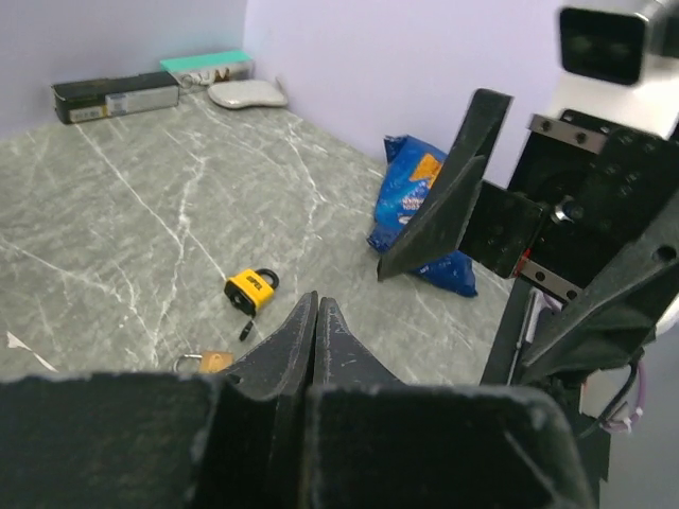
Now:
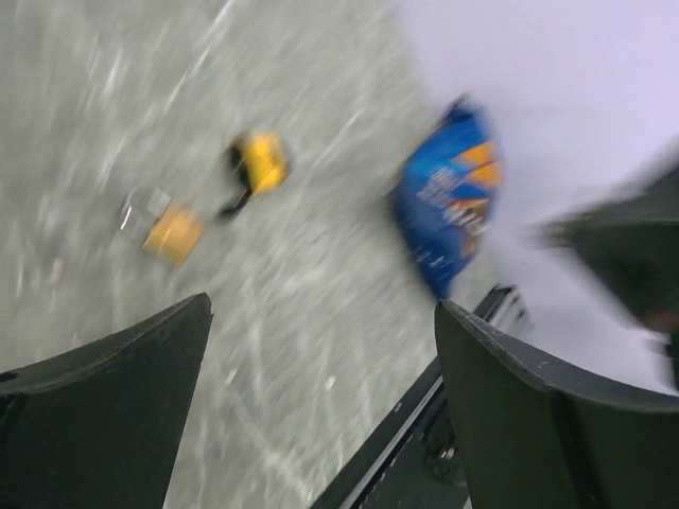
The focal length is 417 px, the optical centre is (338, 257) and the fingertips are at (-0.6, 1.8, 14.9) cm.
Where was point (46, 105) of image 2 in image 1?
[104, 344]
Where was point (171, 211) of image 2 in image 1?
[205, 358]
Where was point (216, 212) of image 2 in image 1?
[239, 341]
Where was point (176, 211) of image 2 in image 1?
[208, 356]
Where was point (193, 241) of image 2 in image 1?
[230, 362]
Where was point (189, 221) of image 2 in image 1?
[219, 357]
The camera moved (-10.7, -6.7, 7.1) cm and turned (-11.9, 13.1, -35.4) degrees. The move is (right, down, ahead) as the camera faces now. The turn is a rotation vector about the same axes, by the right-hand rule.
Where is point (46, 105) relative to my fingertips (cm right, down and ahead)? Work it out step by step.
Match in image 1: (104, 344)
Lens distortion: small
With the camera's turn undone = (104, 344) rotated by (11.9, -13.1, 35.4) degrees = (-24, 55)
Disparity in x = -24 - 46 = -70 px
Pixels from centre = -24 - 338 = -362 px
Depth = (focal length * move right - pixels from centre * move ahead) / disparity = (417 * (-10.7) - (-362) * 7.1) / (-70) = (-4461.9 - (-2570.2)) / (-70) = -1891.7 / (-70) = 27.0 cm
Right of the camera ~ -19.2 cm
Down from the camera ~ -10.0 cm
Offset = (right, down, depth) - fingertips = (-19.2, -10.0, 27.0) - (-0.6, 1.8, 14.9) = (-18.6, -11.8, 12.1) cm
If I closed now, would that point be between the fingertips? no
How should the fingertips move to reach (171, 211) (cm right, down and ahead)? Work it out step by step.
Match in image 1: (205, 358)
Lens distortion: small
With the camera's turn undone = (205, 358) rotated by (11.9, -13.1, 35.4) degrees = (85, 145)
Disparity in x = 85 - 171 = -86 px
Pixels from centre = 85 - 338 = -253 px
Depth = (focal length * move right - pixels from centre * move ahead) / disparity = (417 * (-10.7) - (-253) * 7.1) / (-86) = (-4461.9 - (-1796.3)) / (-86) = -2665.6 / (-86) = 31.0 cm
Right of the camera = (x - centre x) * depth / focal length = (171 - 338) * 31.0 / 417 = -12.4 cm
Down from the camera = (y - centre y) * depth / focal length = (211 - 257) * 31.0 / 417 = -3.4 cm
Offset = (right, down, depth) - fingertips = (-12.4, -3.4, 31.0) - (-0.6, 1.8, 14.9) = (-11.8, -5.2, 16.1) cm
If I closed now, would that point be between the fingertips? no
